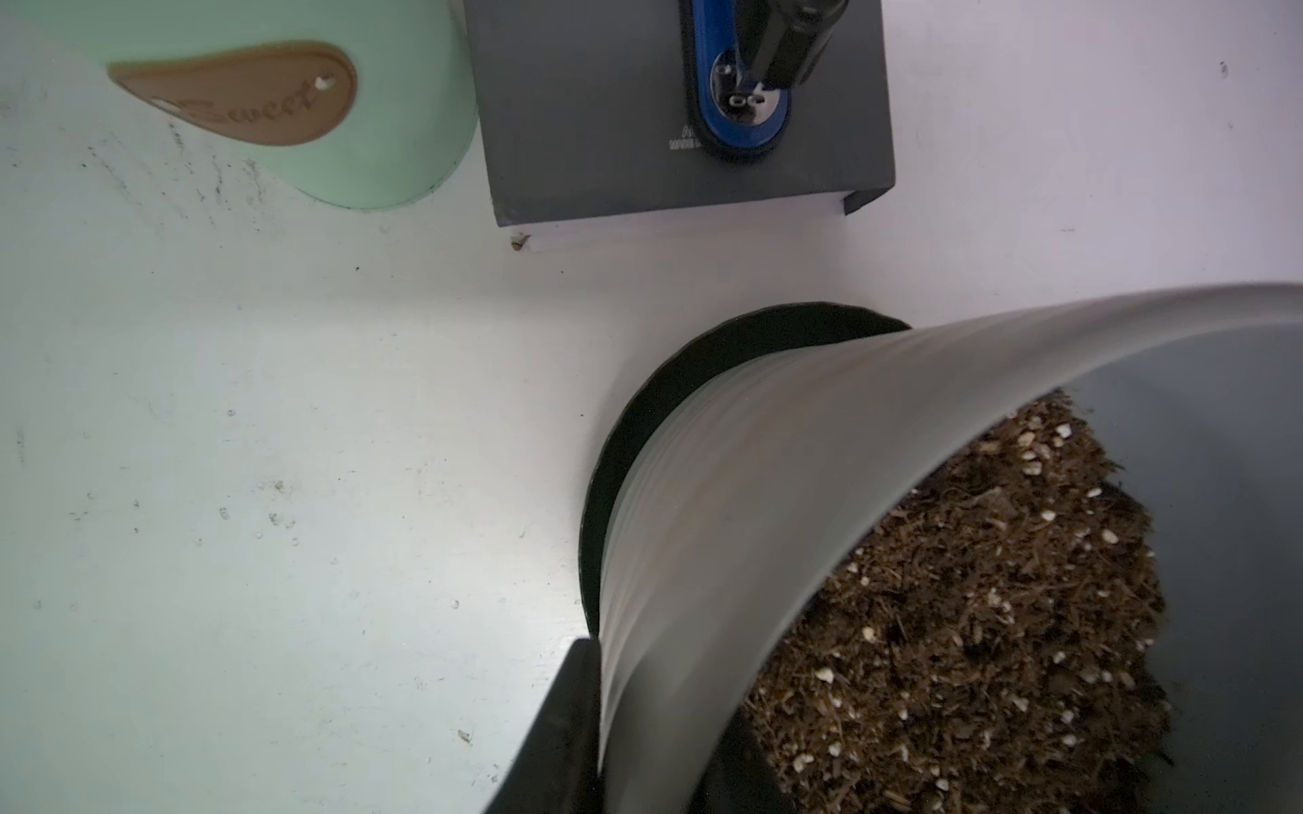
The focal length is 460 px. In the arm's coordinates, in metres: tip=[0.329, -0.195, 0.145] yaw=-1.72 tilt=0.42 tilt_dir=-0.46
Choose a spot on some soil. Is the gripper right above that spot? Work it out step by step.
Soil: at (957, 685)
Spot straight below the gripper: (607, 489)
Error right in the image: about 0.116 m
Error up in the image: about -0.046 m
Image right, in the arm's axes = (cos(yaw), sin(yaw)) = (cos(-1.72), sin(-1.72)) = (-0.149, -0.989)
Image up, in the arm's axes = (-sin(yaw), cos(yaw)) = (0.989, -0.149)
Move = error right * image right + error up * image up = 0.116 * (-0.149, -0.989) + (-0.046) * (0.989, -0.149) = (-0.063, -0.108) m
New position = tip + move = (0.329, -0.195) + (-0.063, -0.108) = (0.266, -0.303) m
Length of the move = sqrt((-0.063)^2 + (-0.108)^2) = 0.125 m
Lined up (within 0.02 m)? 0.125 >= 0.02, so no
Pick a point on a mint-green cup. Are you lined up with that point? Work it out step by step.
Mint-green cup: at (400, 142)
Spot straight below the gripper: (607, 489)
Error right in the image: about -0.079 m
Error up in the image: about 0.138 m
Image right, in the arm's axes = (cos(yaw), sin(yaw)) = (cos(-1.72), sin(-1.72)) = (-0.149, -0.989)
Image up, in the arm's axes = (-sin(yaw), cos(yaw)) = (0.989, -0.149)
Move = error right * image right + error up * image up = -0.079 * (-0.149, -0.989) + 0.138 * (0.989, -0.149) = (0.148, 0.058) m
New position = tip + move = (0.329, -0.195) + (0.148, 0.058) = (0.477, -0.137) m
Length of the move = sqrt(0.148^2 + 0.058^2) = 0.159 m
Lined up (within 0.02 m)? 0.159 >= 0.02, so no
